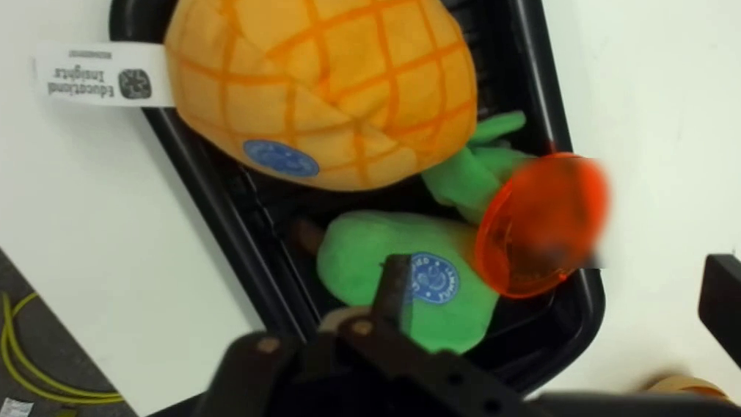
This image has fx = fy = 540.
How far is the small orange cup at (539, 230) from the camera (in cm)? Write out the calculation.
True size ~ 6.5 cm
Edge pixels: (511, 298), (571, 154)
Apparent size = sqrt((571 - 511)**2 + (298 - 154)**2) = 156 px
Depth = focal length * true size / apparent size = 540 * 6.5 / 156 = 22.5 cm
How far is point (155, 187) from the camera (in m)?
0.223
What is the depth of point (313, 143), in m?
0.151
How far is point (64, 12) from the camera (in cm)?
19.3
